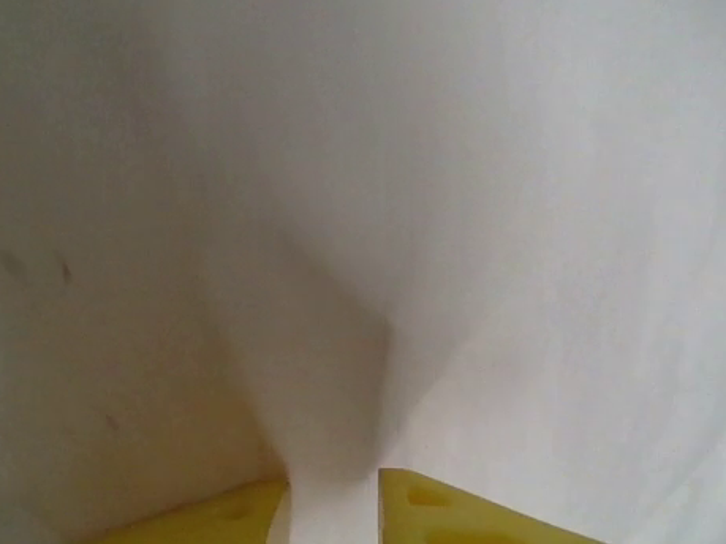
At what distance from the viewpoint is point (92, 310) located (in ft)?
0.201

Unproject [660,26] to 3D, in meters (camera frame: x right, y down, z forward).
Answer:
(0.040, -0.034, 0.087)

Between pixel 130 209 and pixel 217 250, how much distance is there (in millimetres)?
11

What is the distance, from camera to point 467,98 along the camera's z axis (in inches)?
2.95

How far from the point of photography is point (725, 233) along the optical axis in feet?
0.409

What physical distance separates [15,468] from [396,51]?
2.44 inches

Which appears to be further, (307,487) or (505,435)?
(505,435)

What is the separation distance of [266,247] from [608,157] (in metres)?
0.055

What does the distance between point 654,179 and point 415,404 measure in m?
0.053

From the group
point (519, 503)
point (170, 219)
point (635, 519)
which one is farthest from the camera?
point (635, 519)

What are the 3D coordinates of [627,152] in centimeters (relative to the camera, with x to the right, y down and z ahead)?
(4.0, -1.8, 9.6)

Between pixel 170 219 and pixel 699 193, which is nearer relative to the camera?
pixel 170 219

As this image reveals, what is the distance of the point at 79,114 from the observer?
5.2 centimetres

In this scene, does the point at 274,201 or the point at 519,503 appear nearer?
the point at 274,201

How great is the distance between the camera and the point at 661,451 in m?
0.162

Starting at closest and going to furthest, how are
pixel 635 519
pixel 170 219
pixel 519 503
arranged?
pixel 170 219 → pixel 519 503 → pixel 635 519

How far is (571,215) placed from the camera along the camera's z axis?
9.6 cm

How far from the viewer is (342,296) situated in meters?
0.079

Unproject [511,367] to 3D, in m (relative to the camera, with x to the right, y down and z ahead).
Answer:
(0.025, 0.016, 0.107)

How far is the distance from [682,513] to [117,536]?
0.598 feet

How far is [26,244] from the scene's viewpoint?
5.5 cm

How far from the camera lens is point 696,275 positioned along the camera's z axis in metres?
0.127

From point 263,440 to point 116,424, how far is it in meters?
0.021
